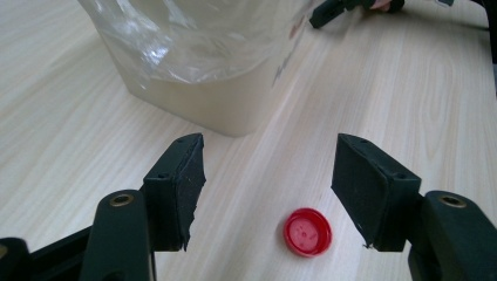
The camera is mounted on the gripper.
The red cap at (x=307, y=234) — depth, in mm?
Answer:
182 mm
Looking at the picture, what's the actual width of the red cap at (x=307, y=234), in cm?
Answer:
3.4 cm
